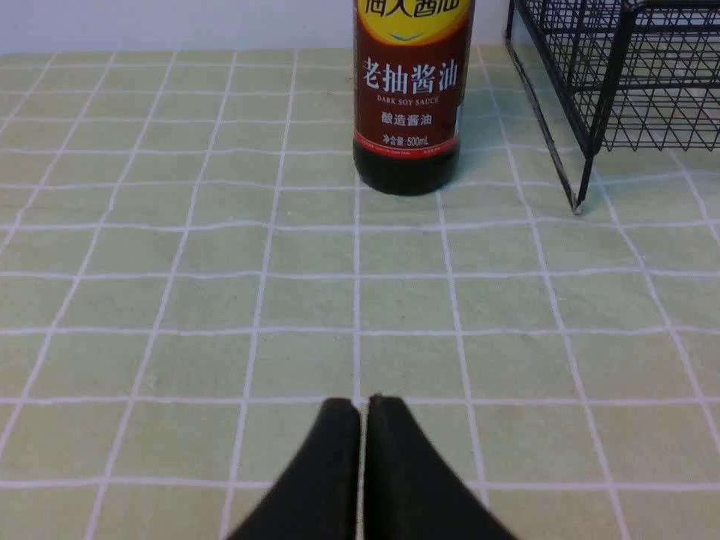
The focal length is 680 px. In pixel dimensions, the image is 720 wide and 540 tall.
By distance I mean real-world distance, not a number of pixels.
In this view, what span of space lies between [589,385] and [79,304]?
24.7cm

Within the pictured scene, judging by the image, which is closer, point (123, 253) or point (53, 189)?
point (123, 253)

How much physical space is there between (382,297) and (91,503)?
161mm

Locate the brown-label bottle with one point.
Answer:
(409, 113)

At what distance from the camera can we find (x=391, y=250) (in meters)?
0.370

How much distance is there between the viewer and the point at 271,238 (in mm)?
377

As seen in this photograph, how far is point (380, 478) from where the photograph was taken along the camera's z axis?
9.2 cm

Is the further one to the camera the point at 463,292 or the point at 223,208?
the point at 223,208

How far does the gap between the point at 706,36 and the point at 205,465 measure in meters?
0.515

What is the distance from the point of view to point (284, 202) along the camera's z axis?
1.318 feet

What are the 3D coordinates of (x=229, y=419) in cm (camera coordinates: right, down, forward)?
(-5.6, 6.4, 28.8)

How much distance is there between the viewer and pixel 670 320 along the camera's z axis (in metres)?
0.330

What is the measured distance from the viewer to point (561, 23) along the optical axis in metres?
0.480

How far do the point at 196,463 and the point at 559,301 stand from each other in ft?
0.623

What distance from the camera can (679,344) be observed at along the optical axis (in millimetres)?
319

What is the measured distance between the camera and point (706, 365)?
1.017 feet

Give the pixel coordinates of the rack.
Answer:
(606, 97)

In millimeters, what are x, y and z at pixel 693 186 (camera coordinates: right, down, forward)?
(198, -50, 409)

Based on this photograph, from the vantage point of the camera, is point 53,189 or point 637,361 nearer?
point 637,361
